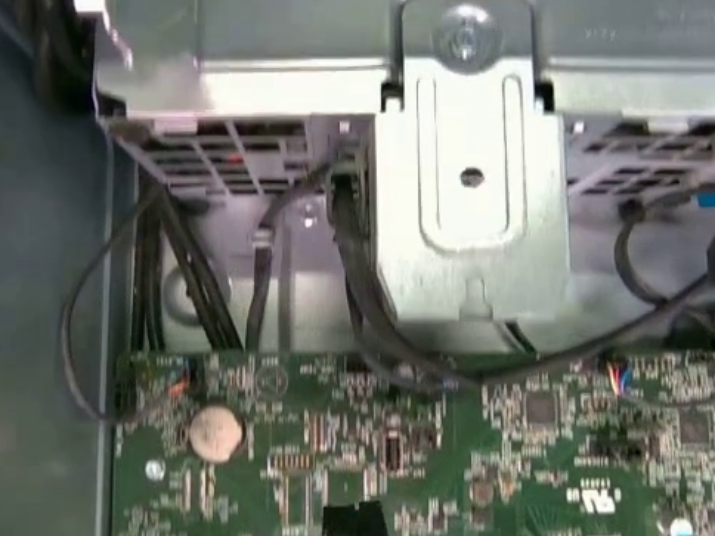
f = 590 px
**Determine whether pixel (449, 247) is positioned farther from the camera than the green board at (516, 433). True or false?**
False.

